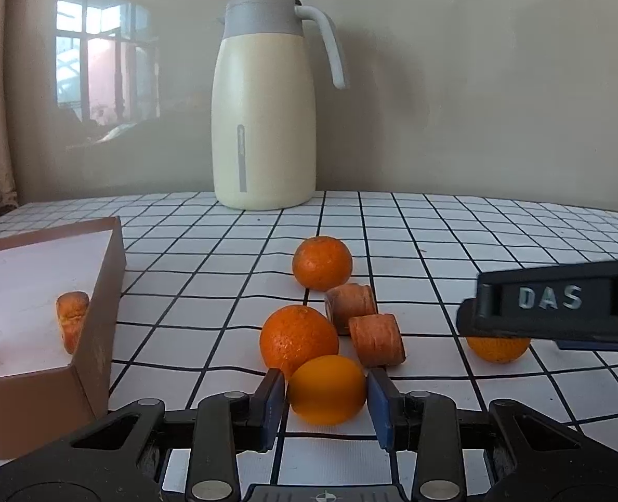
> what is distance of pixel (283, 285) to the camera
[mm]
I'd estimate 287 mm.
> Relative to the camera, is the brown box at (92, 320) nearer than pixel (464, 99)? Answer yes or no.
yes
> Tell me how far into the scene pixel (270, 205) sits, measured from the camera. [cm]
46.4 cm.
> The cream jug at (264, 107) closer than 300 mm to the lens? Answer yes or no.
no
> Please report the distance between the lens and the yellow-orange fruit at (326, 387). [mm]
Close to 133 mm.
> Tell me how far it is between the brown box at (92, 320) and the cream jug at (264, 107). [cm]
Approximately 32.9 cm.
